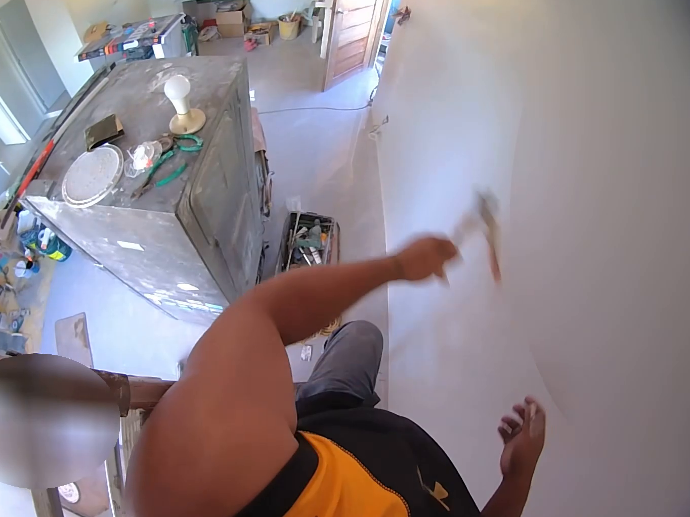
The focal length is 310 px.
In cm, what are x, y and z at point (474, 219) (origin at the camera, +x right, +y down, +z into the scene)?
(19.8, -5.8, 44.2)

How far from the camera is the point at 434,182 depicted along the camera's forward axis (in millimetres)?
1917

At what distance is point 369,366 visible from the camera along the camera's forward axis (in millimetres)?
638

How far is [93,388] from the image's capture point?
0.422 feet

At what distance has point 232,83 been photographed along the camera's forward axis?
83.5 cm

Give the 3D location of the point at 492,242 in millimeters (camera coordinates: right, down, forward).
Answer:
(231, -25, 445)

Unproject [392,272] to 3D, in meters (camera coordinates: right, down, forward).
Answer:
(0.064, 0.019, 0.414)

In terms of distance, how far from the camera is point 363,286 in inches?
15.36

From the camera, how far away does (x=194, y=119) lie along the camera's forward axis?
710mm

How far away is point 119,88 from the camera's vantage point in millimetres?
748

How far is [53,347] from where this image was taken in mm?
1873

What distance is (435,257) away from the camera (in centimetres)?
45.2
